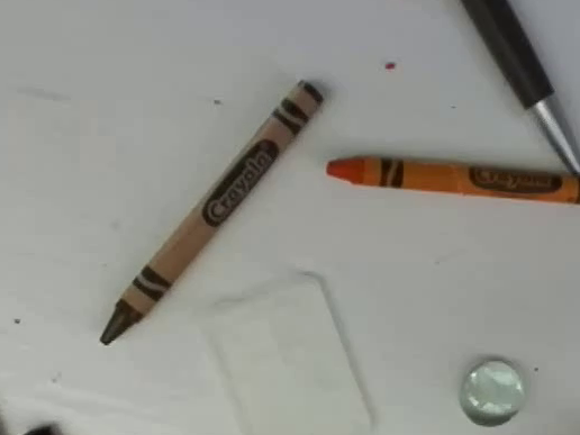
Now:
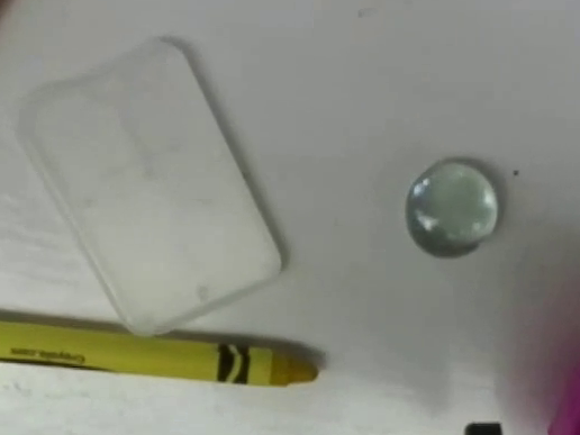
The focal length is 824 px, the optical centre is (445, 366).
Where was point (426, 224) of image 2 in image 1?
[474, 402]
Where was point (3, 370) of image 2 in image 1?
out of view
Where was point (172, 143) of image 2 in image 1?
[304, 340]
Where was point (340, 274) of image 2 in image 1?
out of view
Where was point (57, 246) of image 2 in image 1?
[215, 409]
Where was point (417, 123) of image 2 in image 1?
[471, 332]
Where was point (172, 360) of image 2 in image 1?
out of view
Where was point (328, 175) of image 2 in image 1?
[408, 365]
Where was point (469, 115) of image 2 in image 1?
[507, 328]
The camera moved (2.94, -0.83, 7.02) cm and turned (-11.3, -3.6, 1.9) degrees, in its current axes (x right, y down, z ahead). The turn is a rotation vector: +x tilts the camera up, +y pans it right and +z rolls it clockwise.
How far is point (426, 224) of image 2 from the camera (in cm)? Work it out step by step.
Same point in image 1: (474, 402)
Lens distortion: small
Corrected for the turn = (474, 402) rotated by (11.3, 3.6, -1.9) degrees = (525, 236)
Disparity in x = 525 - 426 = 99 px
Pixels from centre = 525 - 445 = 80 px
Depth = (focal length × move right - pixels from centre × move ahead) / disparity = (824 × 2.94 - 80 × 7.02) / 99 = (2422.56 - 561.6) / 99 = 1860.96 / 99 = 18.8 cm
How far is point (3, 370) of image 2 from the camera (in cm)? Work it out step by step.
Same point in image 1: out of view, so can't triangulate
Depth by eye ≈ 18.1 cm
